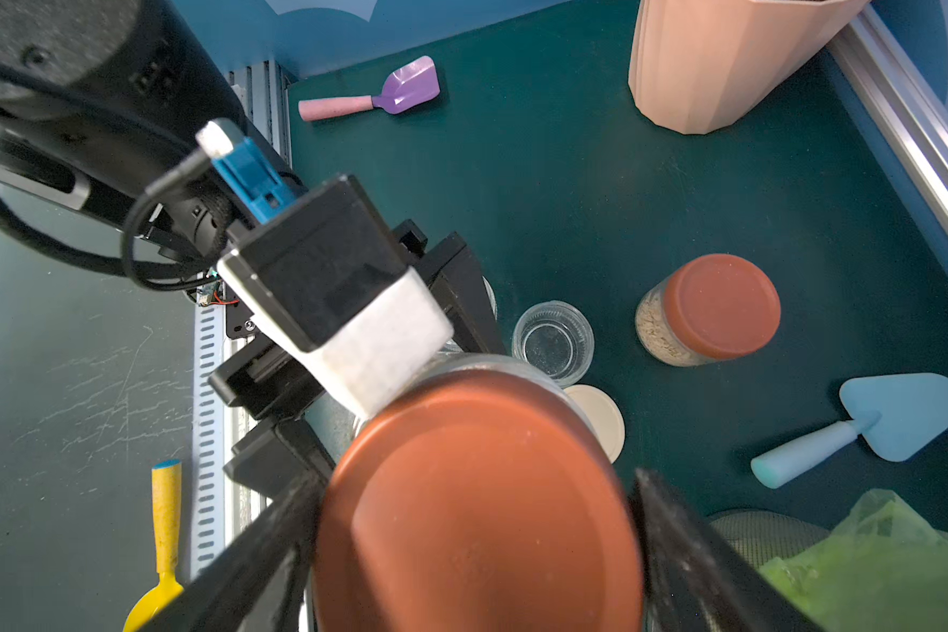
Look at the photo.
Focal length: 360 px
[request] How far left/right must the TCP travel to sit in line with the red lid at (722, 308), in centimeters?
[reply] 21.1 centimeters right
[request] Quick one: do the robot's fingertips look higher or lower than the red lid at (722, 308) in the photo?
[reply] lower
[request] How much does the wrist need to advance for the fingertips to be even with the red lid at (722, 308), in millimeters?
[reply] 199 millimeters
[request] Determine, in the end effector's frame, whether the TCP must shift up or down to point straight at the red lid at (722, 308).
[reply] down
